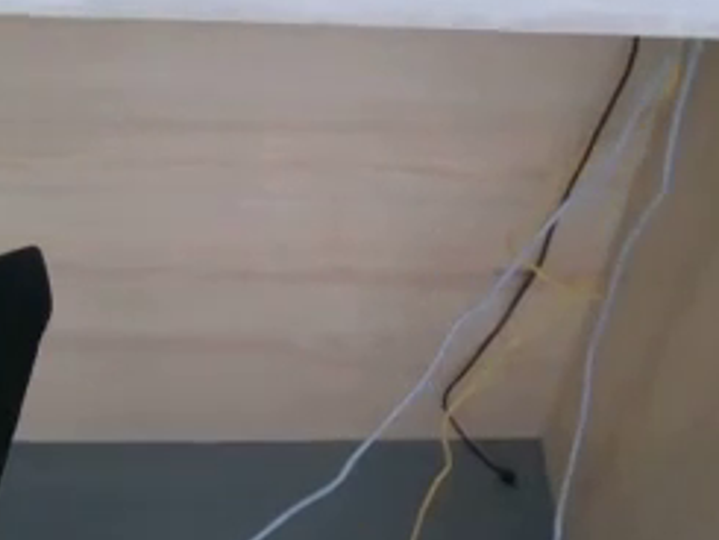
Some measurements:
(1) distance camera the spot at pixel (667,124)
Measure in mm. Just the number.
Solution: 893
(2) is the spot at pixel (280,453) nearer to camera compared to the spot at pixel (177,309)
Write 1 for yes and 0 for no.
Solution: 0
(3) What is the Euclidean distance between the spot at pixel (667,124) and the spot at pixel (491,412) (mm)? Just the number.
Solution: 473
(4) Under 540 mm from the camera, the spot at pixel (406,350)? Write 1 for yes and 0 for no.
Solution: 0
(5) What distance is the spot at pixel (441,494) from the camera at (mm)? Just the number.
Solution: 1223
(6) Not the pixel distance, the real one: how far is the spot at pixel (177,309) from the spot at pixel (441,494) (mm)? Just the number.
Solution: 409
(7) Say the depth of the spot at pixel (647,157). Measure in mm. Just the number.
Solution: 927
